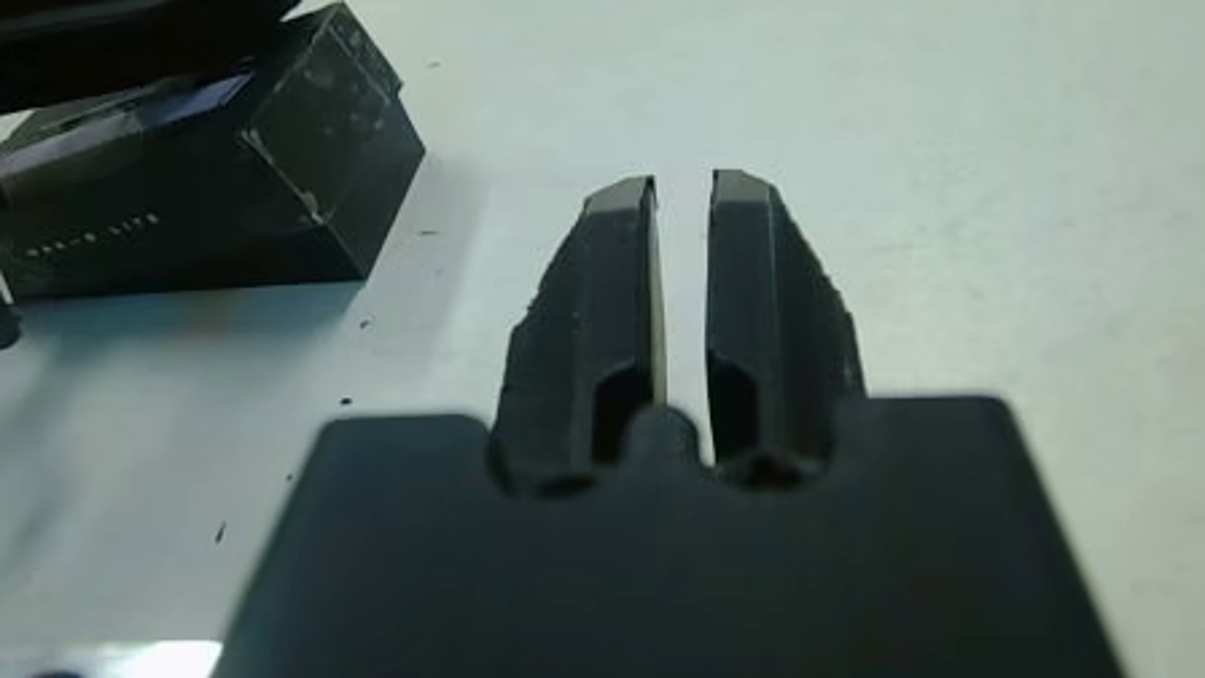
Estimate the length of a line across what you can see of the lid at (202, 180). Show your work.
Real size ≈ 5.0 cm
Endpoints: (167, 84), (241, 287)
Size in the image = √((241 − 167)² + (287 − 84)²) = 216 px
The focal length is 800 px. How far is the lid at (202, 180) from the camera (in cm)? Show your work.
Distance = focal length × real size / size in the image = 800 × 5.0 / 216 = 18.5 cm
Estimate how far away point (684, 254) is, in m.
0.173
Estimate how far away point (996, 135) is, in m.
0.189
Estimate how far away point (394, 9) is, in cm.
28.7
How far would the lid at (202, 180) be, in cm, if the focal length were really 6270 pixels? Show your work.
Distance = focal length × real size / size in the image = 6270 × 5.0 / 216 = 145.1 cm
